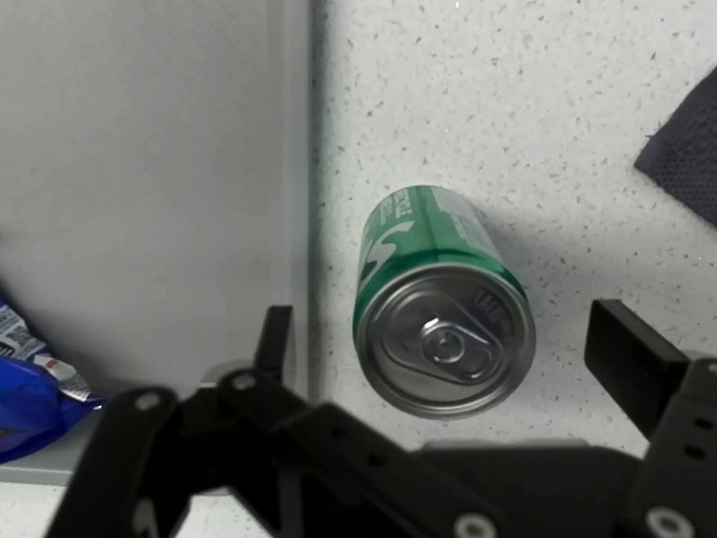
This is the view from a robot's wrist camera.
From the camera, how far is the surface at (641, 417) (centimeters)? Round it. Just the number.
14

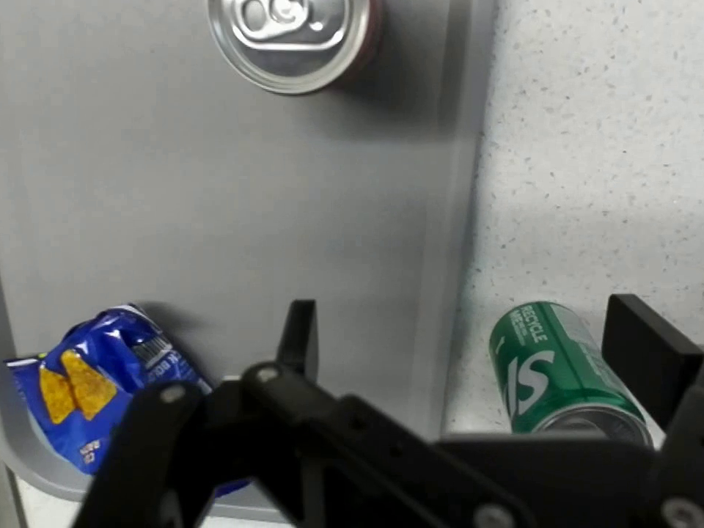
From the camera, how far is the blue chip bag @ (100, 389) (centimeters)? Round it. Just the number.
31

